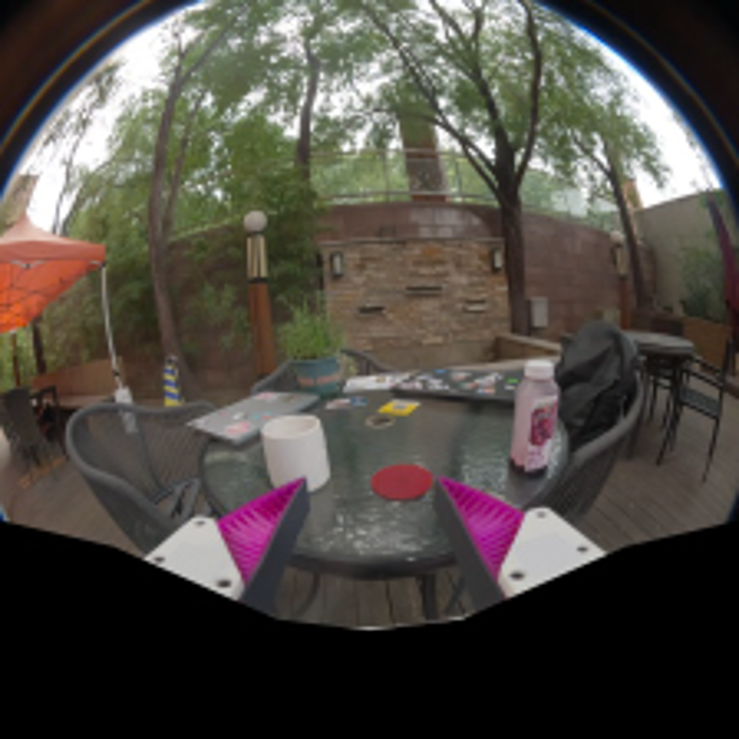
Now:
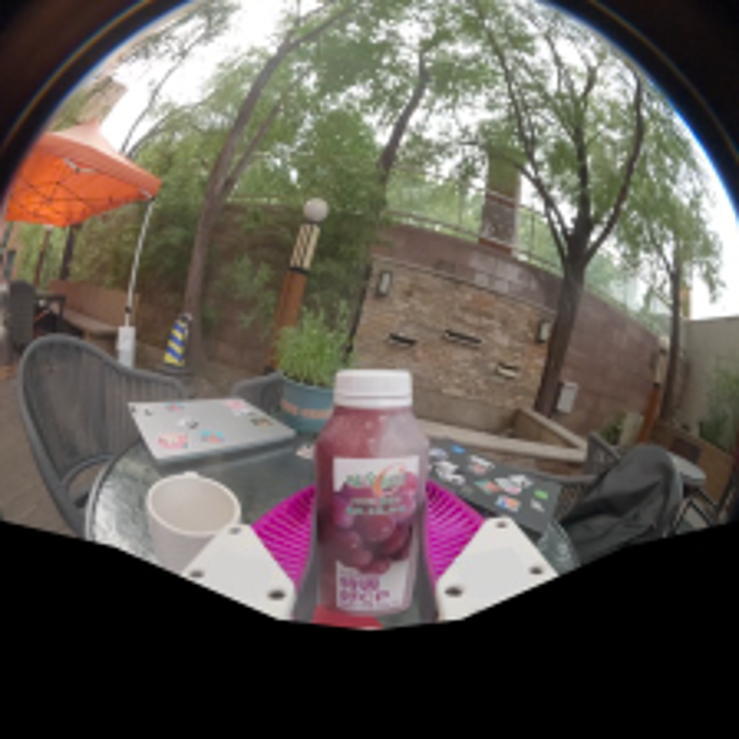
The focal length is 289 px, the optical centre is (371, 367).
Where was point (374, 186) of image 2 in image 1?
[300, 182]
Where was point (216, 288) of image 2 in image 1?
[188, 323]
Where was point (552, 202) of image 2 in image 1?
[469, 141]
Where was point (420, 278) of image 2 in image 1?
[368, 249]
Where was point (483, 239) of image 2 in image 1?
[415, 195]
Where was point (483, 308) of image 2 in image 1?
[434, 257]
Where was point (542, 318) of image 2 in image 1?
[492, 248]
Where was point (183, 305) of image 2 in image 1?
[163, 349]
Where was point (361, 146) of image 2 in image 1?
[273, 146]
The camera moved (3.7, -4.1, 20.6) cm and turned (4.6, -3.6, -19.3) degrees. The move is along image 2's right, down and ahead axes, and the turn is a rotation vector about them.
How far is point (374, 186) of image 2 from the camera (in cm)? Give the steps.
Same point in image 1: (300, 182)
Lens distortion: too large to triangulate
Estimated depth: about 263.9 cm
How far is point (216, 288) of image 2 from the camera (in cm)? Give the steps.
Same point in image 1: (188, 323)
Lens distortion: too large to triangulate
Estimated depth: about 283.6 cm
